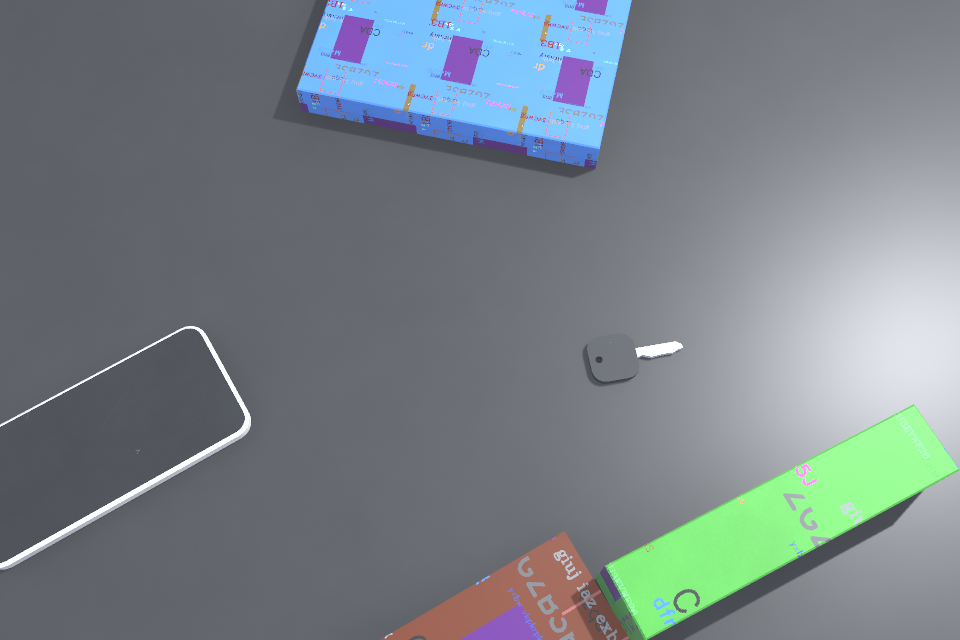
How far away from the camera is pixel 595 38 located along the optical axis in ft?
1.985

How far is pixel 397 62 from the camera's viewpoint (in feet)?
1.963

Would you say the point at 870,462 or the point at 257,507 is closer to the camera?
the point at 870,462

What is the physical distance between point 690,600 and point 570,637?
60mm

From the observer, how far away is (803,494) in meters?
0.480

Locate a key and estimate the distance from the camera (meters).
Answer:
(621,357), 0.548 meters

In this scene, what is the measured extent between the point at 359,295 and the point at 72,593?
213 millimetres

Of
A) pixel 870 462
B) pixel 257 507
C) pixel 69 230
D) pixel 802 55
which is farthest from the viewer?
pixel 802 55

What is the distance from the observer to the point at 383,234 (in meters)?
0.581

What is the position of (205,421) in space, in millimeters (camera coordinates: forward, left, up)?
(530, 145, -54)

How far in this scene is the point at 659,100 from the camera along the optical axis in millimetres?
616

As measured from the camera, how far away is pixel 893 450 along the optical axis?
48.8 cm

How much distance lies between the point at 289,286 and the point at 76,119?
0.582ft

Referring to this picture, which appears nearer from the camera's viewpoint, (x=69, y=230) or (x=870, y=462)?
(x=870, y=462)

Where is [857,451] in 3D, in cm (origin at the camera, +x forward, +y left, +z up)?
(48.8, -18.3, -6.4)

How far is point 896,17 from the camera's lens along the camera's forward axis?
640mm

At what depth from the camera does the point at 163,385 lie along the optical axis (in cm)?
53.7

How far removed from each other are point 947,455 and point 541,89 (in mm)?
296
